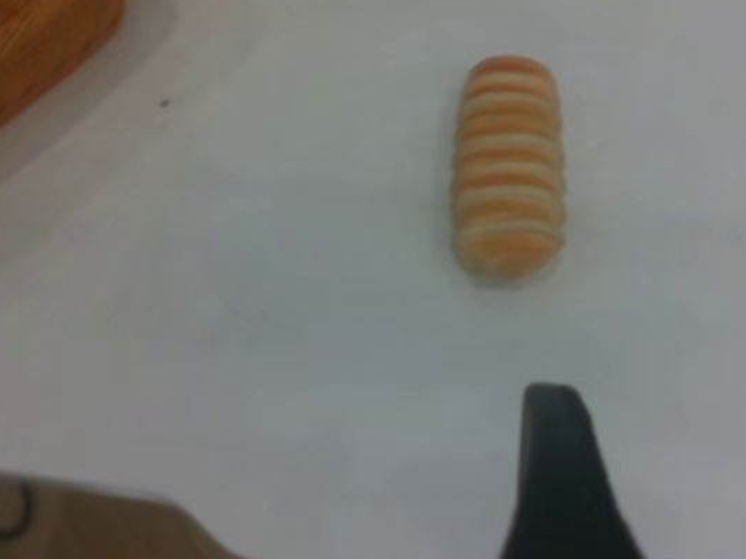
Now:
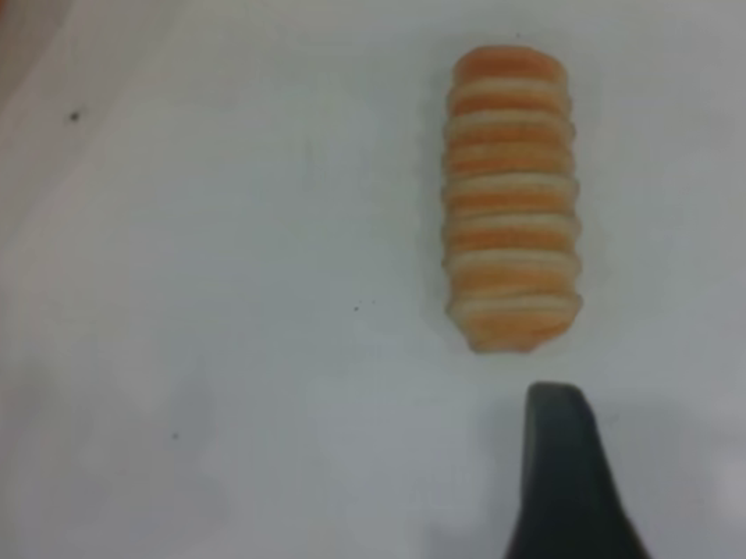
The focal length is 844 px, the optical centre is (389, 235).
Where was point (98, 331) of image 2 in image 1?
[160, 254]
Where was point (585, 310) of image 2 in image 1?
[568, 260]
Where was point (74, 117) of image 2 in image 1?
[164, 104]
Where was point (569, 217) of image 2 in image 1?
[556, 172]
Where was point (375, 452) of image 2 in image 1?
[384, 357]
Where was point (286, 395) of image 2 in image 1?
[312, 310]
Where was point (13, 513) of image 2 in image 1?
[65, 389]
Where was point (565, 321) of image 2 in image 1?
[550, 248]
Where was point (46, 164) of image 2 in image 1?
[136, 134]
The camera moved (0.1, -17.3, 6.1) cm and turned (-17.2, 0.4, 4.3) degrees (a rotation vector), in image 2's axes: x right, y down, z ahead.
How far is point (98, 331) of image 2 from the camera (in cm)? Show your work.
In image 1: (160, 254)
Lens distortion: small
With the camera's turn undone = (160, 254) rotated by (17.2, -0.4, -4.3) degrees = (138, 13)
Disparity in y = 13 − 331 = -318 px
Pixels from centre = 13 − 235 = -222 px
Depth = (focal length × move down − pixels from centre × move ahead) / disparity = (844 × (-17.3) − (-222) × 6.1) / (-318) = (-14601.2 − (-1354.2)) / (-318) = -13247 / (-318) = 41.7 cm
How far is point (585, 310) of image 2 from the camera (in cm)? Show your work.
In image 1: (568, 260)
Lens distortion: small
With the camera's turn undone = (568, 260) rotated by (17.2, -0.4, -4.3) degrees = (560, -13)
Disparity in y = -13 − 310 = -323 px
Pixels from centre = -13 − 235 = -248 px
Depth = (focal length × move down − pixels from centre × move ahead) / disparity = (844 × (-17.3) − (-248) × 6.1) / (-323) = (-14601.2 − (-1512.8)) / (-323) = -13088.4 / (-323) = 40.5 cm
